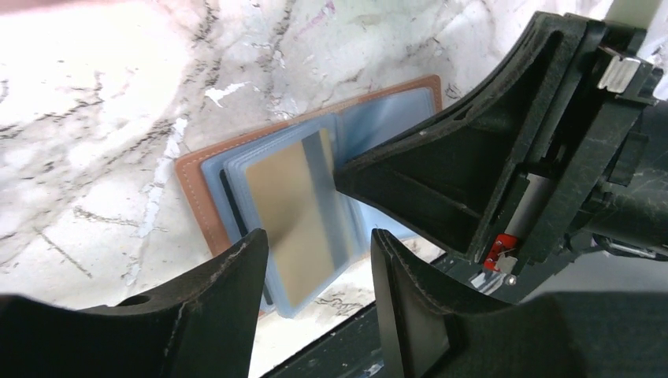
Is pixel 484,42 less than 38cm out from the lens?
Yes
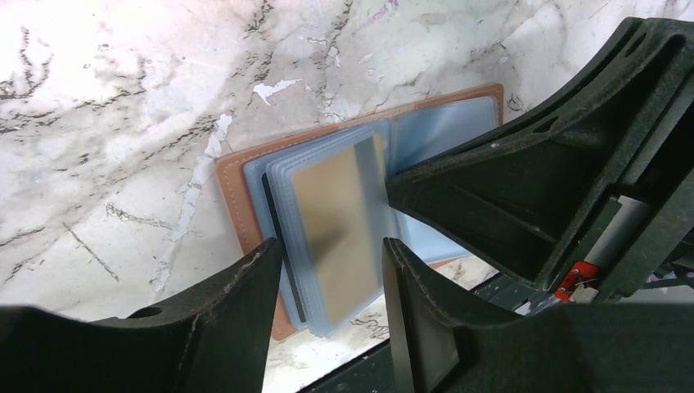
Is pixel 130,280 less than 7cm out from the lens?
No
